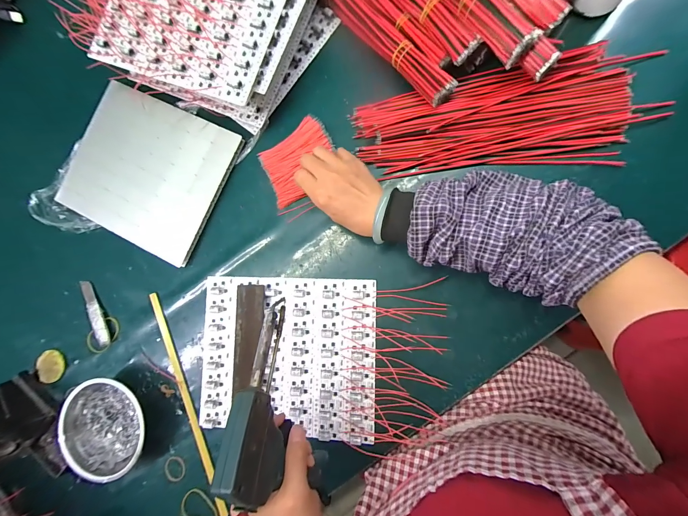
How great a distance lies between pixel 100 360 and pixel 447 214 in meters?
0.546

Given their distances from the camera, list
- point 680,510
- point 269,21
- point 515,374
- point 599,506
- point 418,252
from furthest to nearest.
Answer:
point 515,374, point 269,21, point 418,252, point 599,506, point 680,510

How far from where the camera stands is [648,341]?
0.207m

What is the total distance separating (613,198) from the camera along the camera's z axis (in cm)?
36.0

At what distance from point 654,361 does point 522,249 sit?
119 millimetres

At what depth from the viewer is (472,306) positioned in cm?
37.2

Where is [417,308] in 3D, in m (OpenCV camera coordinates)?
(0.094, 0.065, 0.383)

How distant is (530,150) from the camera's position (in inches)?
14.81

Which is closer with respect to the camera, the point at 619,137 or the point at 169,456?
the point at 619,137

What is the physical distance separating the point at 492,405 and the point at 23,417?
2.202ft

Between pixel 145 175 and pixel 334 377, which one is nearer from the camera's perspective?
pixel 334 377

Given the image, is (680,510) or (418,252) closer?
(680,510)

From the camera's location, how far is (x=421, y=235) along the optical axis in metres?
0.310

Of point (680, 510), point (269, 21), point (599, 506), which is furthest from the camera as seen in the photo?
point (269, 21)

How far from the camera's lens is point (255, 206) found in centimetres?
43.3

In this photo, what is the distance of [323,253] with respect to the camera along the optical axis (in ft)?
1.352

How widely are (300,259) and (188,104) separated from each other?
0.941 ft

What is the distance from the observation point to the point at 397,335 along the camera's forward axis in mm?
376

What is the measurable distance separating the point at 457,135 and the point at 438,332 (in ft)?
0.817

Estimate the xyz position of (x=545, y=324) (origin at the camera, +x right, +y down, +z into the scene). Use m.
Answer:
(0.236, 0.078, 0.354)

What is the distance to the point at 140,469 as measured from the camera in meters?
0.449

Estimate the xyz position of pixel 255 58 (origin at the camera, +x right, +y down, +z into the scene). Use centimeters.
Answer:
(-10.6, -23.9, 36.1)

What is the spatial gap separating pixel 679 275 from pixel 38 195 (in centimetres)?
75.9
